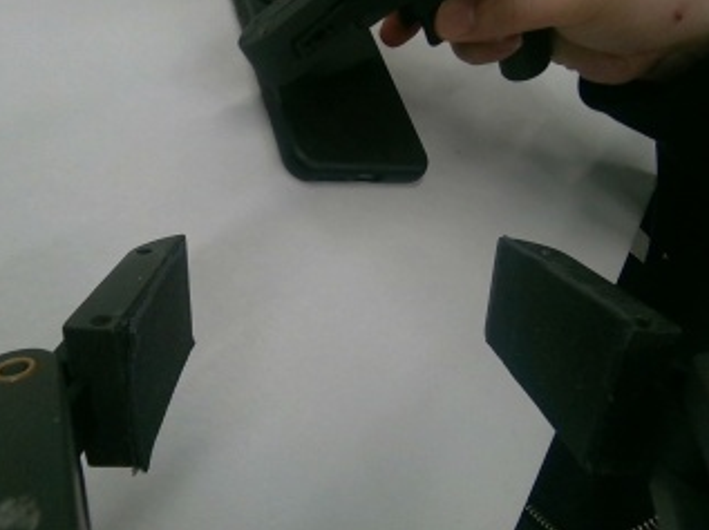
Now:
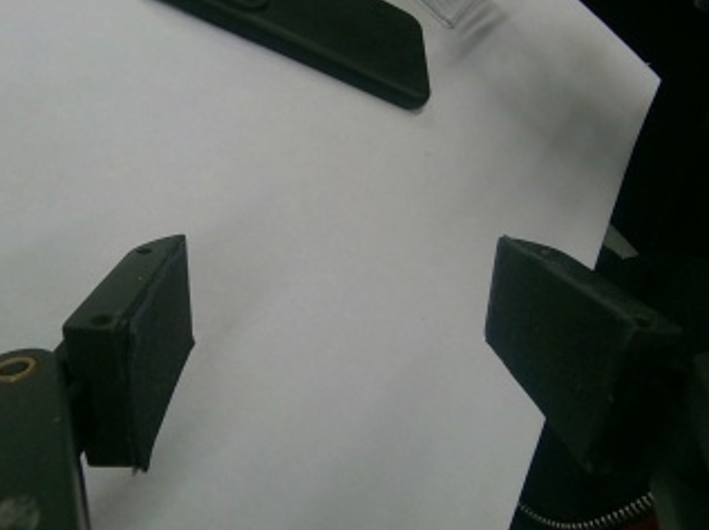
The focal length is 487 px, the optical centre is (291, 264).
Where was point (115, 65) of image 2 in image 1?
[174, 65]
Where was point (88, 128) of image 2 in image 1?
[150, 118]
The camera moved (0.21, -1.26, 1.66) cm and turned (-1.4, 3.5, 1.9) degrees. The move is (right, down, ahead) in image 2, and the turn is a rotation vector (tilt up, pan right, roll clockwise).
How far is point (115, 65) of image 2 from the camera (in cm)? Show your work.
Match in image 1: (174, 65)
Lens distortion: small
Corrected for the turn = (174, 65) rotated by (1.4, -3.5, -1.9) degrees = (134, 52)
Disparity in x = 134 - 115 = 19 px
Pixels from centre = 134 - 291 = -157 px
Depth = (focal length * move right - pixels from centre * move ahead) / disparity = (487 * 0.21 - (-157) * 1.66) / 19 = (102.27 - (-260.62)) / 19 = 362.89 / 19 = 19.1 cm
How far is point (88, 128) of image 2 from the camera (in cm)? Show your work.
Match in image 1: (150, 118)
Lens distortion: small
Corrected for the turn = (150, 118) rotated by (1.4, -3.5, -1.9) degrees = (111, 107)
Disparity in x = 111 - 88 = 23 px
Pixels from centre = 111 - 291 = -180 px
Depth = (focal length * move right - pixels from centre * move ahead) / disparity = (487 * 0.21 - (-180) * 1.66) / 23 = (102.27 - (-298.8)) / 23 = 401.07 / 23 = 17.4 cm
